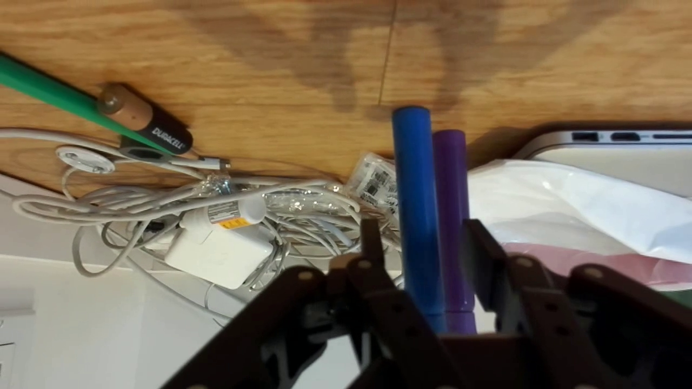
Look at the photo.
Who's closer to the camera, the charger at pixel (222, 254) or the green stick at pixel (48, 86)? Pretty sure it's the green stick.
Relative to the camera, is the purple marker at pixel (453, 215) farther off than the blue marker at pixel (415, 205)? Yes
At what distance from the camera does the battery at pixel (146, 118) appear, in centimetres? It's about 17.1 centimetres away.
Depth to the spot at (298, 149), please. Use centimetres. It's about 23.2 centimetres away.
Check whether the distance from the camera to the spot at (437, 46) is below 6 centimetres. No
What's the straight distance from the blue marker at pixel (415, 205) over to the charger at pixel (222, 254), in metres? 0.215 metres or so.
